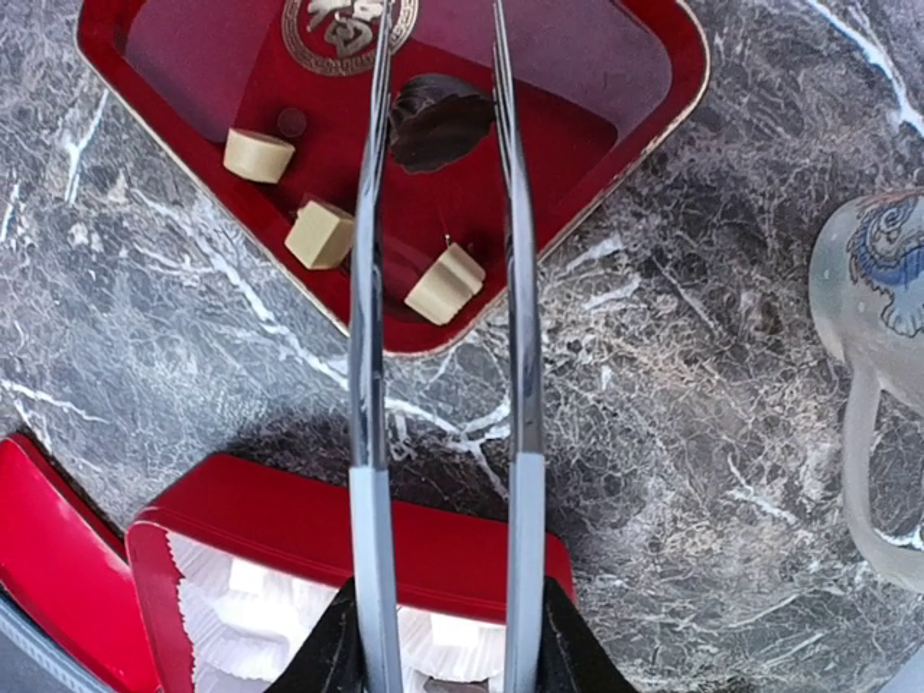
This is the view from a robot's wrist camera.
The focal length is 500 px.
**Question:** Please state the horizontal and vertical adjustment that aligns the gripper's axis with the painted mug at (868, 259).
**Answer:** It's 139mm right and 61mm up.

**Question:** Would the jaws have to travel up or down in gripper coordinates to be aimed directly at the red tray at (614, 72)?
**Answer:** Move up.

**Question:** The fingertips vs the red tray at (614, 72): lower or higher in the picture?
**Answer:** In the picture, the fingertips appear lower than the red tray at (614, 72).

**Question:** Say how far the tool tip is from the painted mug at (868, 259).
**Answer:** The gap is 163mm.

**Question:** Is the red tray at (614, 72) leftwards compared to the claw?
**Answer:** No.

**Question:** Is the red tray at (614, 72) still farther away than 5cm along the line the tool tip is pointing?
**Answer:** Yes.

